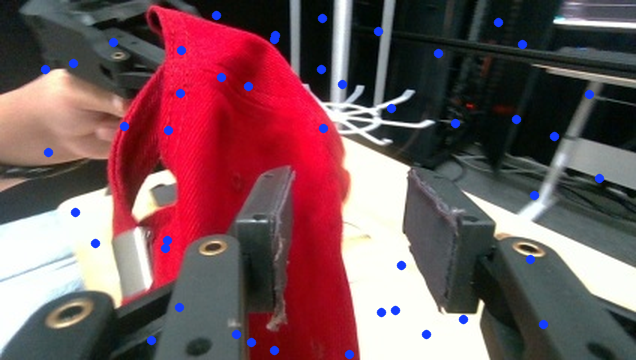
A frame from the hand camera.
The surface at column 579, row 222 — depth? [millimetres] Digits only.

1570

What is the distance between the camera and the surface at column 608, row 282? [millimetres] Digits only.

443

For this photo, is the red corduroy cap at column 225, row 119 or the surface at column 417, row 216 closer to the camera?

surface at column 417, row 216

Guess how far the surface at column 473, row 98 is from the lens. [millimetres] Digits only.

1999

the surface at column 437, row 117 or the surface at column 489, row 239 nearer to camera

surface at column 489, row 239

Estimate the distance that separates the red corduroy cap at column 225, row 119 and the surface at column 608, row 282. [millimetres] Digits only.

562

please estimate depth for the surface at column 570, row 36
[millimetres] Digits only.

1352

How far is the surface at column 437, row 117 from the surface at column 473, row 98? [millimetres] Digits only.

450

